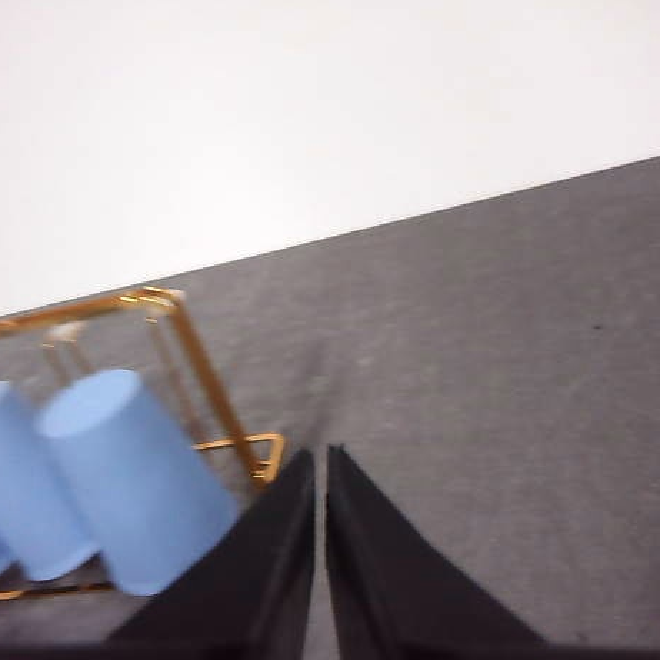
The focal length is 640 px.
* **tool tip to the rack seen at (205, 363):** 29.0 centimetres
